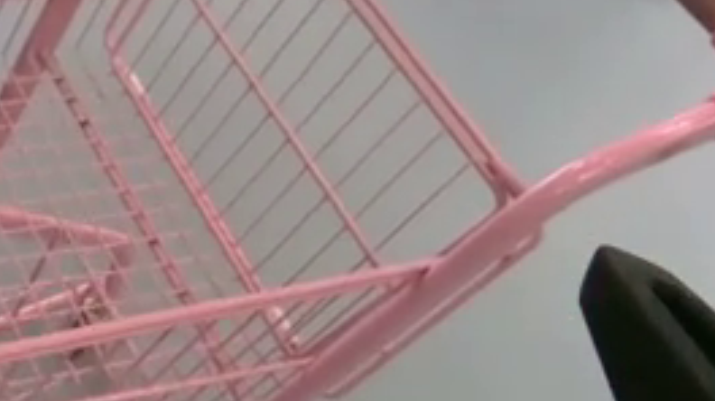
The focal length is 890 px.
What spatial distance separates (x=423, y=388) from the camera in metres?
1.48

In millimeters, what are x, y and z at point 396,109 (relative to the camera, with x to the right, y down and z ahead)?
(65, -172, 1890)

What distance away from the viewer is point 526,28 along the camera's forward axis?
7.861 ft

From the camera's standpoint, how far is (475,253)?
518 mm

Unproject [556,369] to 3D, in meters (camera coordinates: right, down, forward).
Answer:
(0.338, 0.306, 1.658)

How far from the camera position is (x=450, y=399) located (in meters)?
1.49

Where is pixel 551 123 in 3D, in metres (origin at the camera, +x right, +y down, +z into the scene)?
(0.415, -0.160, 2.198)

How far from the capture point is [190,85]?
1644 mm

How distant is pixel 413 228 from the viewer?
1712mm

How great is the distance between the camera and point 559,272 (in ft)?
6.03

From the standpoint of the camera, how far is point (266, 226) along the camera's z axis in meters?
1.52

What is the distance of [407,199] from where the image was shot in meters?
1.74
